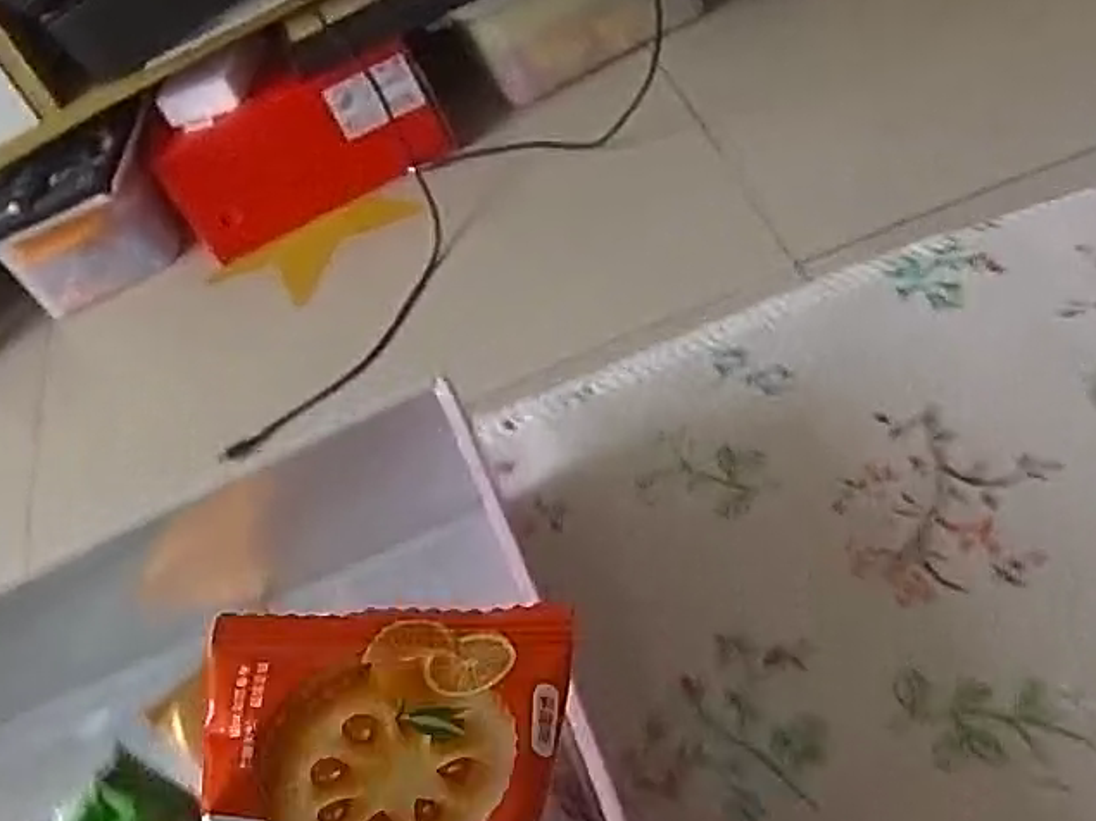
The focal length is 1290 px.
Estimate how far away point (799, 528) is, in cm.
27.7
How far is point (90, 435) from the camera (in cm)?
98.3
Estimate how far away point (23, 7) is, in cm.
83.8
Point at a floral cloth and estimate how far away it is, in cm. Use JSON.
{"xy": [1034, 595], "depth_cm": 24.1}
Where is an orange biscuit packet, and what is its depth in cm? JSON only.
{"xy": [382, 752], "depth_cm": 12.1}
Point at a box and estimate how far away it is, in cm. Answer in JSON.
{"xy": [304, 145], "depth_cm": 95.9}
